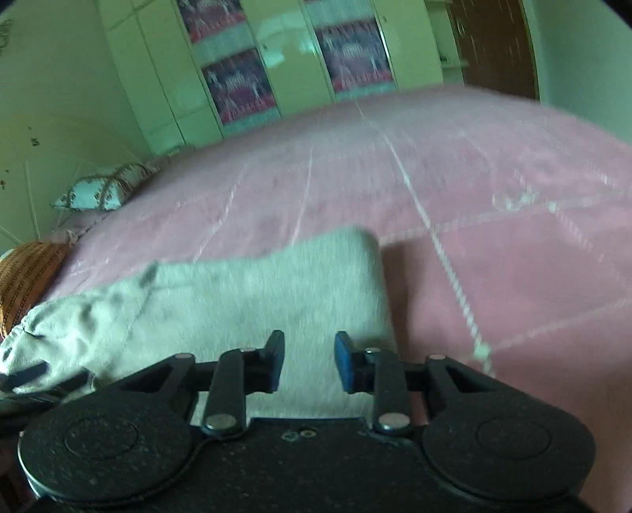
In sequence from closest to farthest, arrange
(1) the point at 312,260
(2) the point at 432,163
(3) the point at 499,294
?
(3) the point at 499,294, (1) the point at 312,260, (2) the point at 432,163

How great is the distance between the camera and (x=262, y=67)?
1.499 metres

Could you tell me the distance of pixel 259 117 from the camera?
171.4 centimetres

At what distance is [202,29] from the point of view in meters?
1.303

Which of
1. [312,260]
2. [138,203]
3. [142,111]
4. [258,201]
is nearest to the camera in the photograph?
[312,260]

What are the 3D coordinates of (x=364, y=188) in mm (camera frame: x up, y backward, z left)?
(117, -402, -76)

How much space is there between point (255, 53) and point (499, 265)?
1.888 m

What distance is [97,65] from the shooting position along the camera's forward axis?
1.202 meters

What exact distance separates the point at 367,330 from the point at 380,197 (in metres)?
0.232

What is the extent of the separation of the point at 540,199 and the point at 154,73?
2.203m

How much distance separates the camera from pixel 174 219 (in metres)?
0.557

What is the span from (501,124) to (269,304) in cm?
57.7

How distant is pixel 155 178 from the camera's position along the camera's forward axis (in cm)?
102.0

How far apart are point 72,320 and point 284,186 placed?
0.417m

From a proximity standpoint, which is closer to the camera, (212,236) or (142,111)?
(212,236)

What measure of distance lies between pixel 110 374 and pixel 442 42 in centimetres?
256.9

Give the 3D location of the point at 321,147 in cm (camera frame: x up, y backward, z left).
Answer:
(27.0, -60.8, -2.4)

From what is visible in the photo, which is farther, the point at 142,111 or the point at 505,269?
the point at 142,111

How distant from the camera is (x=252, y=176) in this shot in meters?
0.579

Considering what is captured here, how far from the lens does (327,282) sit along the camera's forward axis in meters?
0.230

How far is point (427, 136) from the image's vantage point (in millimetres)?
501

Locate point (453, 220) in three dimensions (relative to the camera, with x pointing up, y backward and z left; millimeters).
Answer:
(52, -278, -148)
